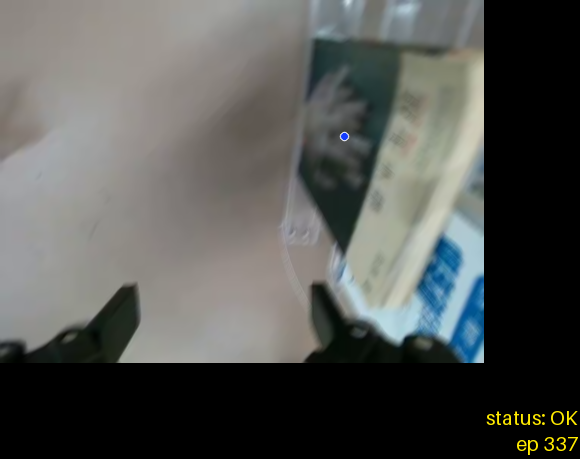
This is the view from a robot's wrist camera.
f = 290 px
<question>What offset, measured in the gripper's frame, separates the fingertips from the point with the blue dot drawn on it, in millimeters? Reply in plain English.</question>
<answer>94 mm to the right, 83 mm up and 103 mm forward, gripper frame.</answer>
